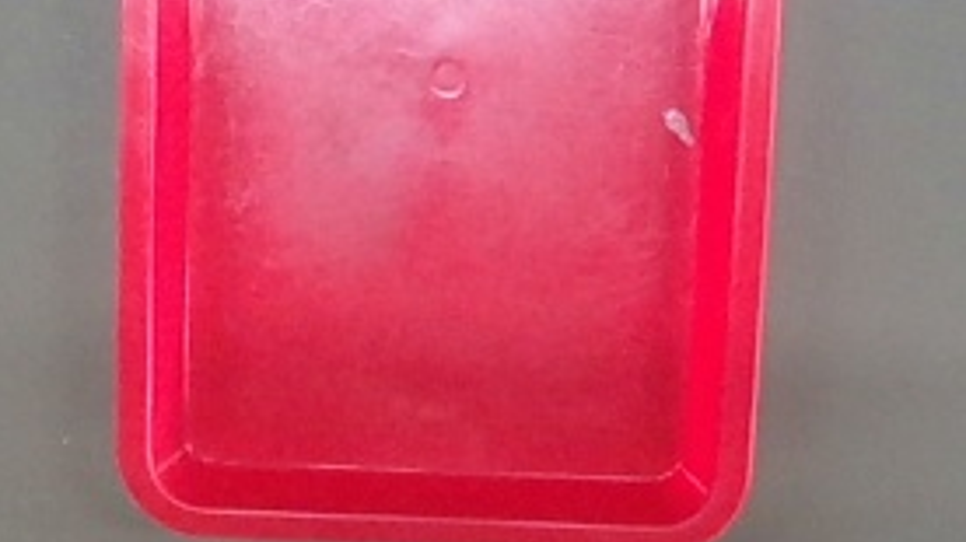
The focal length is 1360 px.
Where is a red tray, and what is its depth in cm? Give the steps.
Location: (449, 134)
Endpoints: (123, 128), (770, 149)
Size in pixels = sqrt((770 - 123)**2 + (149 - 128)**2) = 647 px
Actual size ~ 26.3 cm
Distance from the camera = focal length * actual size / size in pixels = 1360 * 26.3 / 647 = 55.3 cm
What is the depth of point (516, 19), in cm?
57.1
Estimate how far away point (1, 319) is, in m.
0.591
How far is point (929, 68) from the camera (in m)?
0.570
